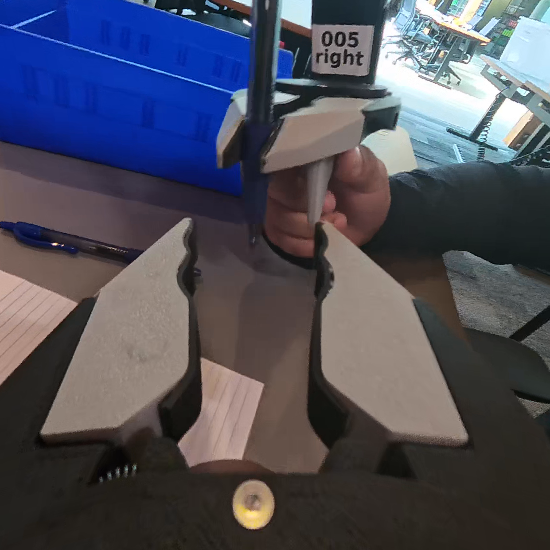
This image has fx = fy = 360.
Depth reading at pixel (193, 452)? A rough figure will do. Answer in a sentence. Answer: As far as I can tell, pixel (193, 452) is 18 cm from the camera.
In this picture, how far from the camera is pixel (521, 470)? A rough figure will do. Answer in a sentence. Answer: As far as I can tell, pixel (521, 470) is 6 cm from the camera.
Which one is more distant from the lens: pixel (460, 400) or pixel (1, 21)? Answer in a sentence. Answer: Of pixel (460, 400) and pixel (1, 21), the one farther from the camera is pixel (1, 21).
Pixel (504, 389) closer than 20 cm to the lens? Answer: yes
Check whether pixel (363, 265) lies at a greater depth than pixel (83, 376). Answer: yes
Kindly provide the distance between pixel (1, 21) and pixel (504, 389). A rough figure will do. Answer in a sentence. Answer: Measured point to point, pixel (1, 21) and pixel (504, 389) are 44 cm apart.
